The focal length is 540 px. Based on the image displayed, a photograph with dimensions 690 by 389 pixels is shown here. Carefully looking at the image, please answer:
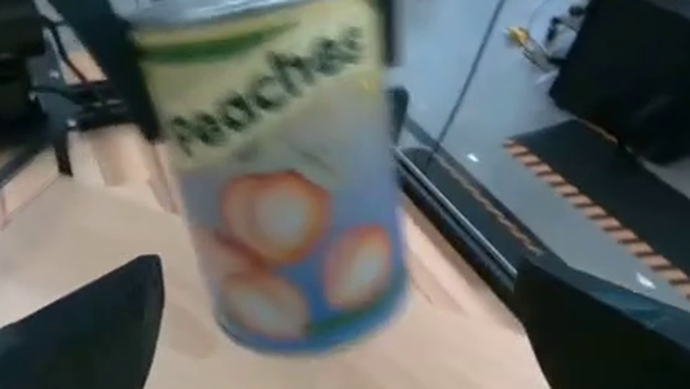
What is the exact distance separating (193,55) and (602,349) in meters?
0.091

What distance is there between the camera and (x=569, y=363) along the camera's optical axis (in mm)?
95

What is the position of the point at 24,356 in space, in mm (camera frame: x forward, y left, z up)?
(61, 38, -19)

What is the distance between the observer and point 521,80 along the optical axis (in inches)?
111.95

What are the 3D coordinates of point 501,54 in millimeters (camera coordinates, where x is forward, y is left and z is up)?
(3055, -860, 783)

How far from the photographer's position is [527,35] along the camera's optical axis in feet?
10.761

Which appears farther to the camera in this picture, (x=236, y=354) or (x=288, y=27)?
(x=236, y=354)

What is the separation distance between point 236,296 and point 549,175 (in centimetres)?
225.3

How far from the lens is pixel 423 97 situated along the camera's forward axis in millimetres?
2562

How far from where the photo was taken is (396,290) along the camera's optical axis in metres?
0.151

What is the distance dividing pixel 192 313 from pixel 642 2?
2.526 m

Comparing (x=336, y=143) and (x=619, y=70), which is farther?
(x=619, y=70)

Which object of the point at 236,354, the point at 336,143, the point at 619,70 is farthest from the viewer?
the point at 619,70

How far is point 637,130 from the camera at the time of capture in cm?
241.9

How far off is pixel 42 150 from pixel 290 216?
52.4 cm

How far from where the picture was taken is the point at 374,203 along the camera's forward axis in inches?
5.44

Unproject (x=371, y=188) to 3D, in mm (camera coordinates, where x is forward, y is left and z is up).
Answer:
(136, -6, 2)

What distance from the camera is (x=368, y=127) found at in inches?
5.11

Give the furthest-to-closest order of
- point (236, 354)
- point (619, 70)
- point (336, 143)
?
point (619, 70) > point (236, 354) > point (336, 143)

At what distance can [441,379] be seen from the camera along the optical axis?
274 millimetres

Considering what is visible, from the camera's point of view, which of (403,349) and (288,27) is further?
(403,349)

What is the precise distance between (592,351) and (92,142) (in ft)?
1.936

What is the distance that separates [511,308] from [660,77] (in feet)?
7.287
